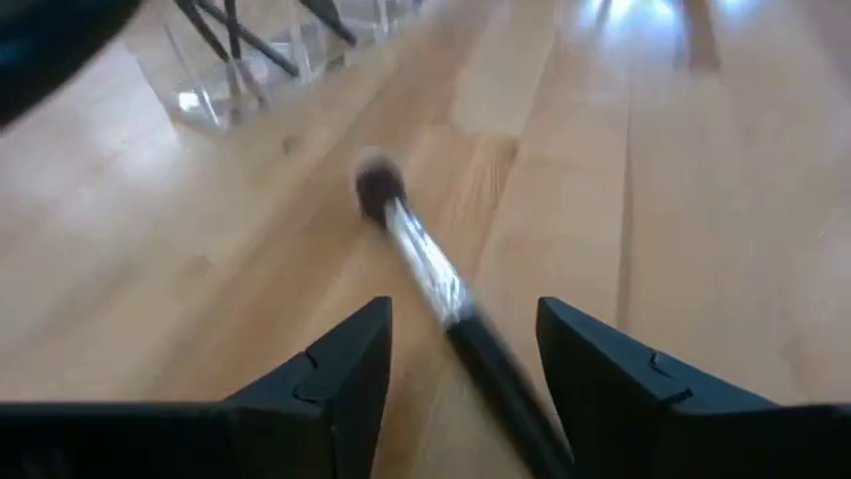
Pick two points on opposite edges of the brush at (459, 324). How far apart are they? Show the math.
Physical size ~ 1.3 cm
Edge pixels: (446, 333), (482, 311)
Apparent size = sqrt((482 - 446)**2 + (333 - 311)**2) = 42 px
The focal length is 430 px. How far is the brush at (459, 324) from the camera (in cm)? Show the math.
Depth = focal length * physical size / apparent size = 430 * 1.3 / 42 = 13.3 cm
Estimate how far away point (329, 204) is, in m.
0.172
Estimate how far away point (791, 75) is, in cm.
21.9
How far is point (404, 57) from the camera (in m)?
0.260
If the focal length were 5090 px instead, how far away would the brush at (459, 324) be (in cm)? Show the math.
Depth = focal length * physical size / apparent size = 5090 * 1.3 / 42 = 157.5 cm
